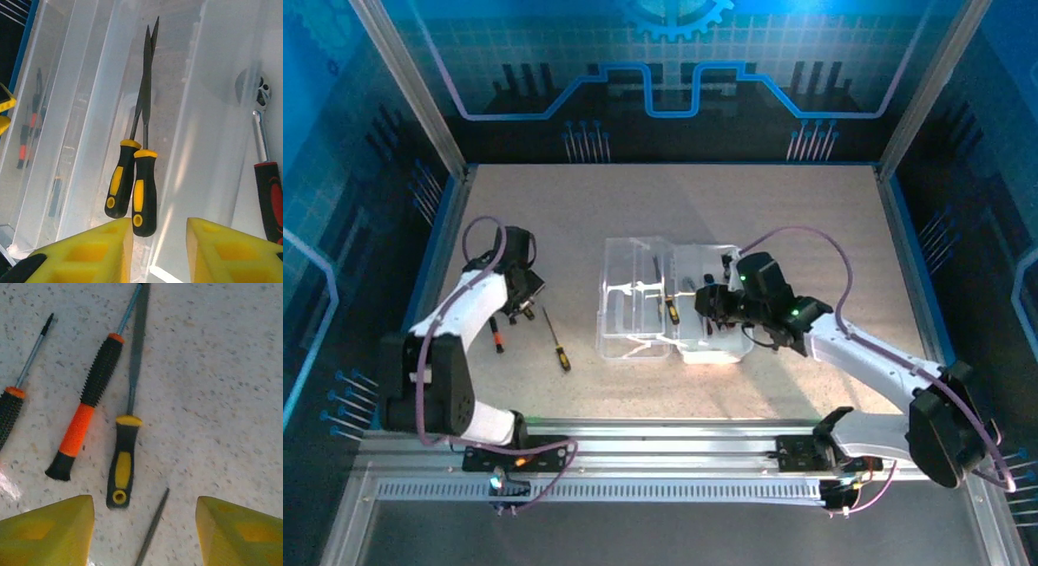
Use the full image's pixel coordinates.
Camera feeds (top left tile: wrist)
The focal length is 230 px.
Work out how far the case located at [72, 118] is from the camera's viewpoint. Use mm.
~199 mm

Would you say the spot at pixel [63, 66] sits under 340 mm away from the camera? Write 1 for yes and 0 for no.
1

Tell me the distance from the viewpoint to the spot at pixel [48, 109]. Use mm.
~195 mm

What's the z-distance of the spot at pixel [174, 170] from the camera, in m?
~0.170 m

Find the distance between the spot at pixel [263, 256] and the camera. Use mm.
~59 mm

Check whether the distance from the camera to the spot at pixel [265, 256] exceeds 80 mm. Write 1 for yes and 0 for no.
0

